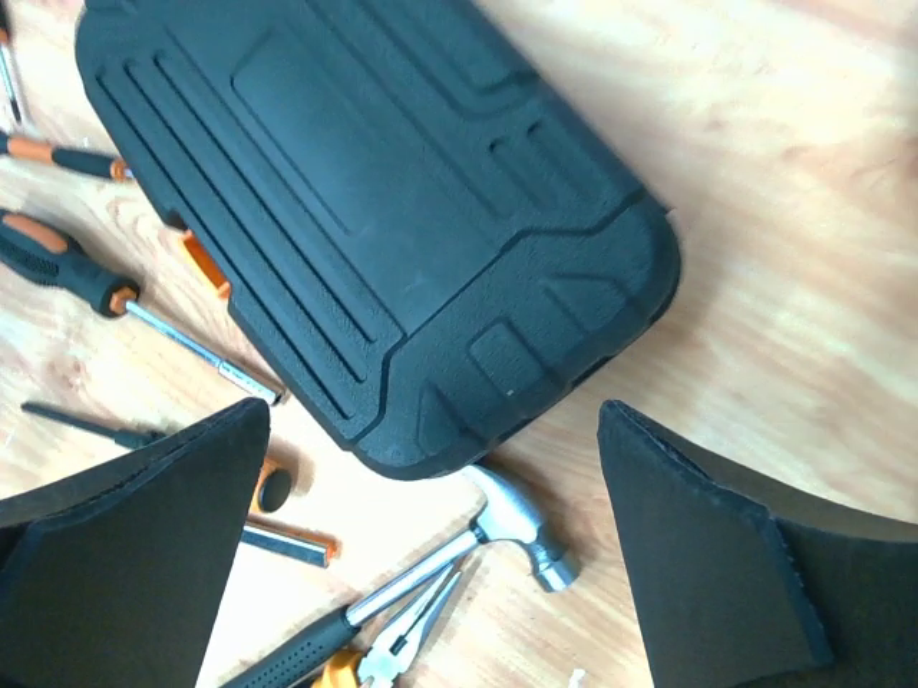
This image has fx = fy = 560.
**Question:** Which direction, right or left from the camera's perspective, does the orange-handled screwdriver near (101, 165) travel if someone pushes it directly away from the pliers near (396, 645)? Answer in JSON.
**Answer:** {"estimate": "left"}

**Question:** In an unaltered print of this photo, which half, right or left, should you tell a friend to check for the orange-handled screwdriver near (101, 165)? Answer in JSON.
**Answer:** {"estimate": "left"}

